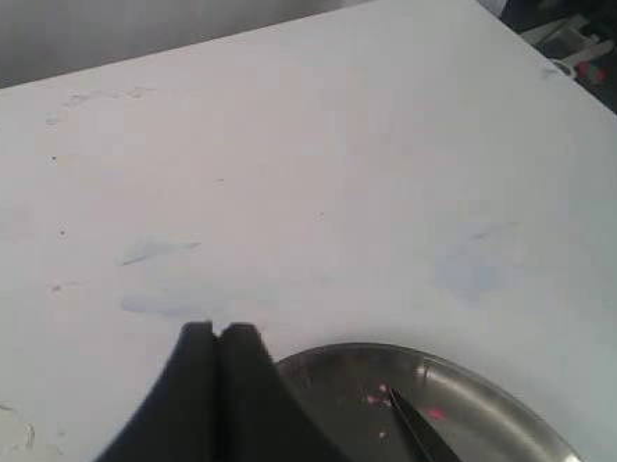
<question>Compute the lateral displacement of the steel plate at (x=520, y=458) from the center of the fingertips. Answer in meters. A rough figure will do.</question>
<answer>0.17 meters right, roughly.</answer>
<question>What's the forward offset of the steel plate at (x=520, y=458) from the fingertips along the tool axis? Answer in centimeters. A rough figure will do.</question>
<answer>20 centimeters along the approach axis.</answer>
